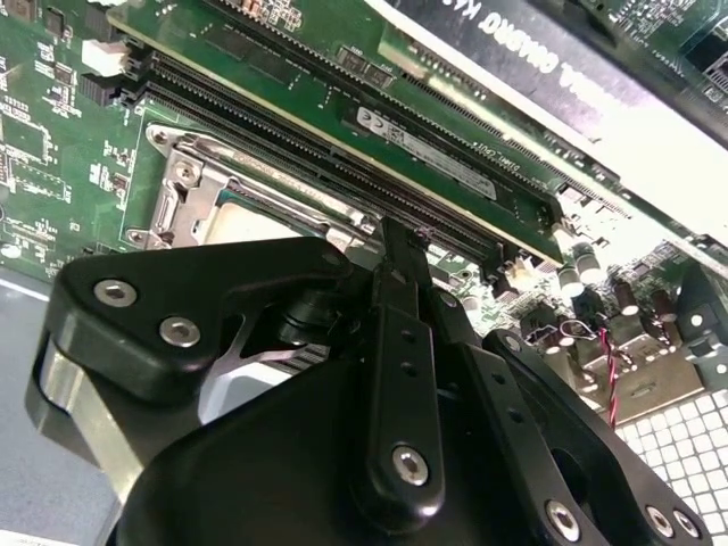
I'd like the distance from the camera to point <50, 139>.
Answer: 16.1 centimeters
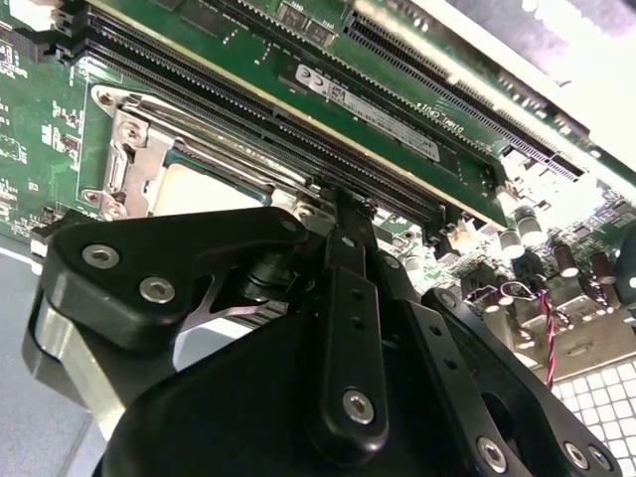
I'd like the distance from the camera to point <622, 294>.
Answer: 15.8 centimeters
